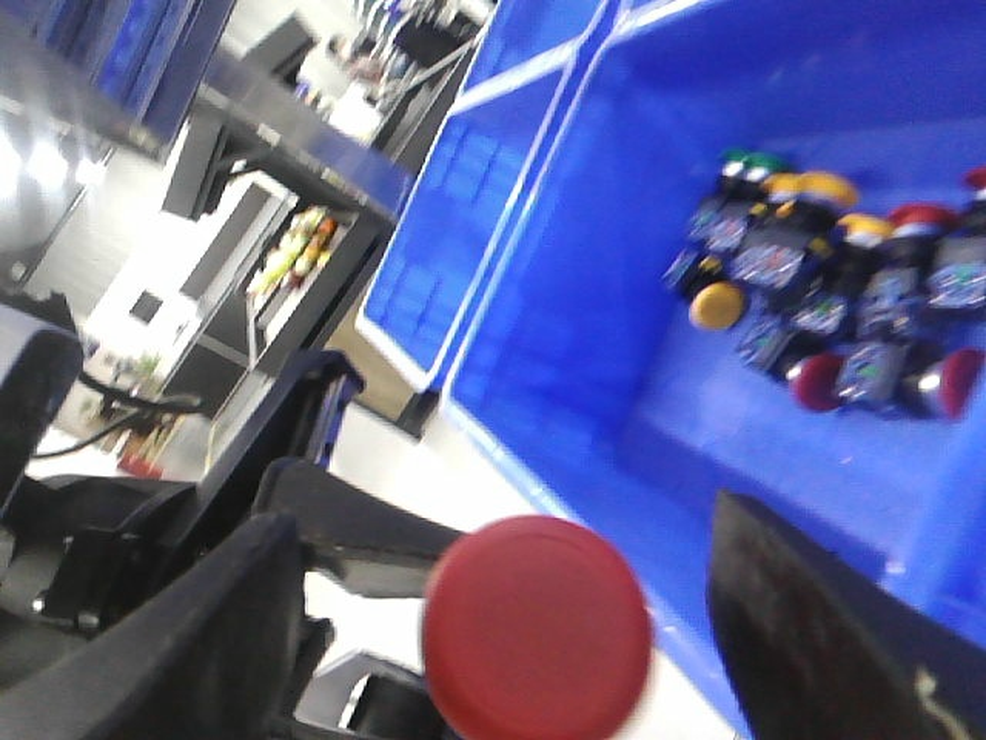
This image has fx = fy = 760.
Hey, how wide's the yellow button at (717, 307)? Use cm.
3.8 cm

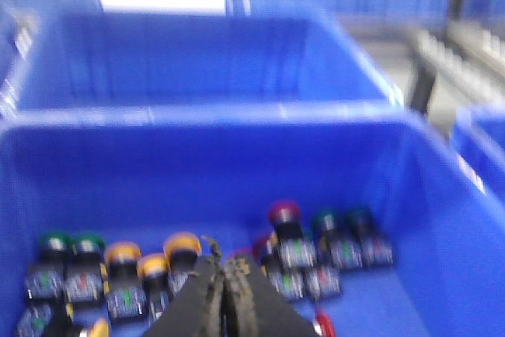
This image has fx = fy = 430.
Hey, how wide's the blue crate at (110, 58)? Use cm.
14.3 cm

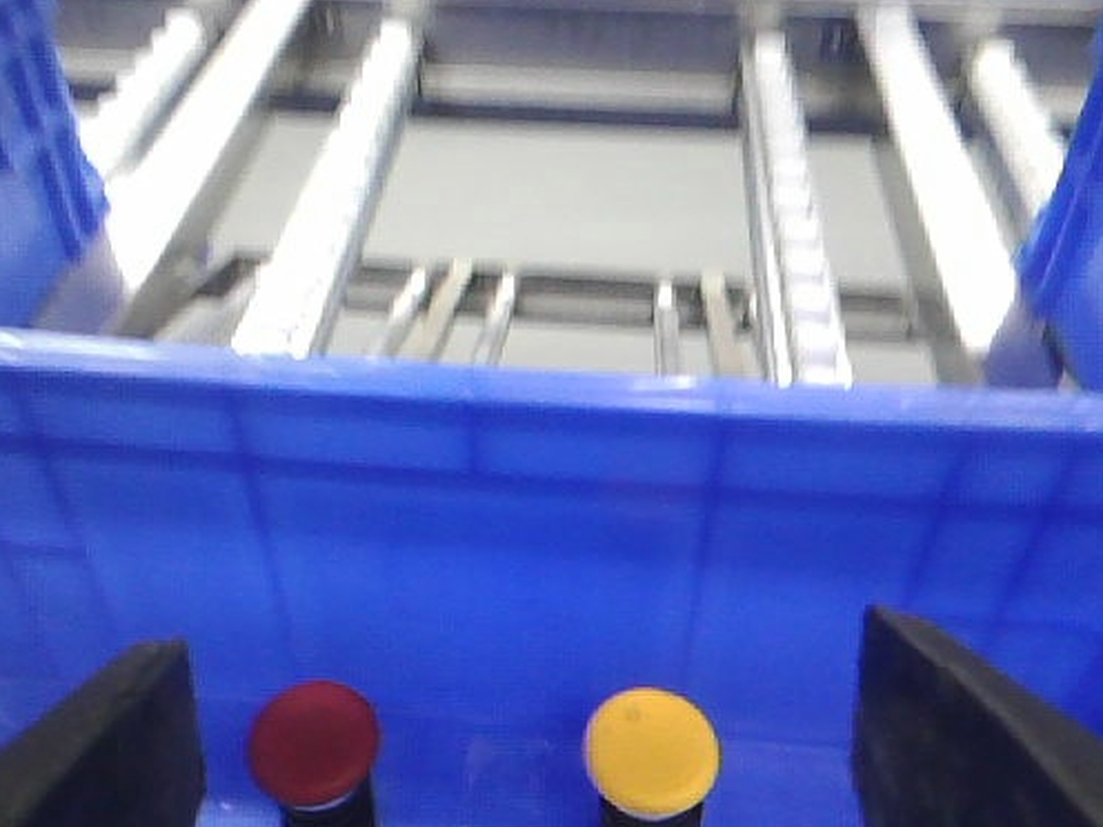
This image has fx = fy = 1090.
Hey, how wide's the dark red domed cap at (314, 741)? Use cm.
3.7 cm

